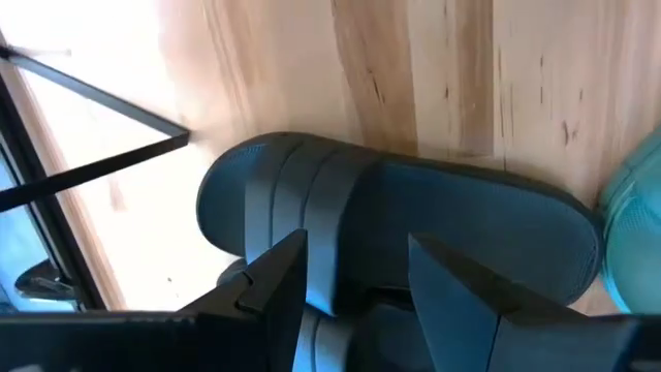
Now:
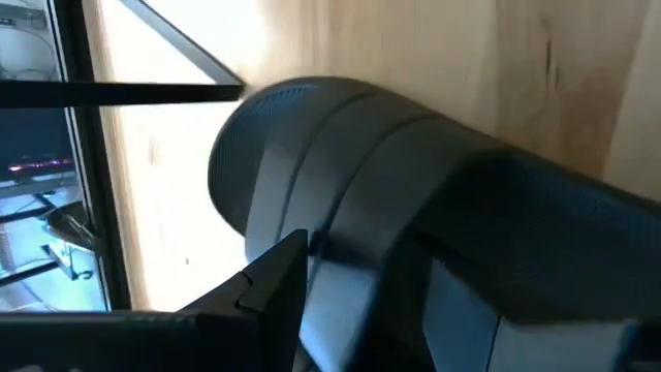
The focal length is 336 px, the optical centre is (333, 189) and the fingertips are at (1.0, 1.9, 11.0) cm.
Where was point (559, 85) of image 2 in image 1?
[385, 102]
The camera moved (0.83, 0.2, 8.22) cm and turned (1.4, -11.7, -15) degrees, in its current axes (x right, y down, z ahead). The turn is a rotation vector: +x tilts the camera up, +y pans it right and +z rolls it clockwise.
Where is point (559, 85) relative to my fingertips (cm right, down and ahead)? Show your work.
Same point in image 1: (385, 102)
Lens distortion: small
Corrected for the turn = (385, 102) rotated by (-1.4, 11.7, 15) degrees = (479, 132)
Parallax in x = 479 - 559 = -80 px
Pixels from centre = 479 - 333 = 146 px
Depth = (focal length * move right - pixels from centre * move ahead) / parallax = (336 * 0.83 - 146 * 8.22) / (-80) = (278.88 - 1200.12) / (-80) = -921.24 / (-80) = 11.5 cm
Right of the camera = (x - centre x) * depth / focal length = (559 - 333) * 11.5 / 336 = 7.7 cm
Down from the camera = (y - centre y) * depth / focal length = (85 - 189) * 11.5 / 336 = -3.6 cm
From the fingertips = (right, down, depth) - fingertips = (7.7, -3.6, 11.5) - (1.0, 1.9, 11.0) = (6.7, -5.5, 0.5) cm
Between the fingers? no
